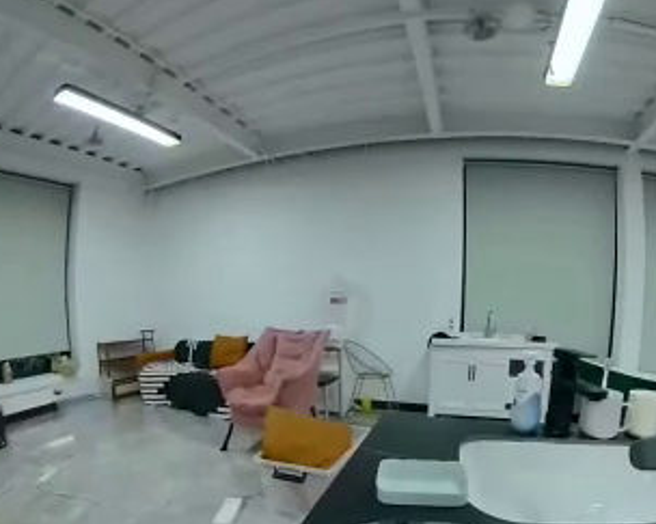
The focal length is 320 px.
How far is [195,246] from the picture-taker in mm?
4170

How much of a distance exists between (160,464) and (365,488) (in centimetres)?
216.9

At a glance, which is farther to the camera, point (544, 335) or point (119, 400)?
point (119, 400)

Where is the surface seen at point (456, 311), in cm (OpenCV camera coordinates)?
(120.3, 43.0, 290.5)

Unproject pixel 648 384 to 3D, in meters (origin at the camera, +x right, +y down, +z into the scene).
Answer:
(2.276, 0.719, 1.517)

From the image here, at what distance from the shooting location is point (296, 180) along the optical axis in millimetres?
3783

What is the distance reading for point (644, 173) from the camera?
2483 millimetres

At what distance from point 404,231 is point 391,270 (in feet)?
1.34

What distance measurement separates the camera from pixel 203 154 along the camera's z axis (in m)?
4.15

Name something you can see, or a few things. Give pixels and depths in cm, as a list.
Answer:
- small dish [419,484]: 33.6 cm

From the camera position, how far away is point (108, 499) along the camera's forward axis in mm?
1406

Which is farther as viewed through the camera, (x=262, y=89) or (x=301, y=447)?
(x=262, y=89)

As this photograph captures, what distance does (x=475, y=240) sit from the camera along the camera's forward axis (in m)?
3.05

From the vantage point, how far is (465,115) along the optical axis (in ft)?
9.79

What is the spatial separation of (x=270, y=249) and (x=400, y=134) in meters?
1.78

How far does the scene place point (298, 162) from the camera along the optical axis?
381.7 centimetres

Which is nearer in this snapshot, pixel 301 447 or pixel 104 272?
pixel 301 447

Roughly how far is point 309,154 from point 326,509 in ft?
12.40
